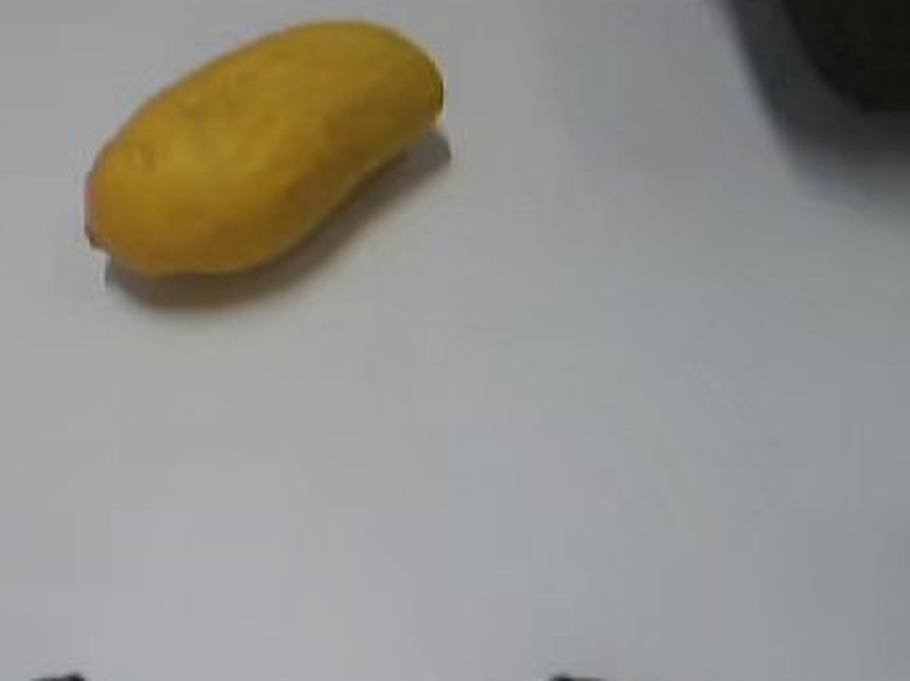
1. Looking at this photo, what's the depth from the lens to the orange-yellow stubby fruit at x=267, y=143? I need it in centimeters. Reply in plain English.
The depth of the orange-yellow stubby fruit at x=267, y=143 is 35.7 centimeters.
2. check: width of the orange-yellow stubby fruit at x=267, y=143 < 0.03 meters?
no
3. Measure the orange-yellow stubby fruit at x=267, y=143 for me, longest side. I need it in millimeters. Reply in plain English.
The object referred to as the orange-yellow stubby fruit at x=267, y=143 is roughly 108 millimeters long.
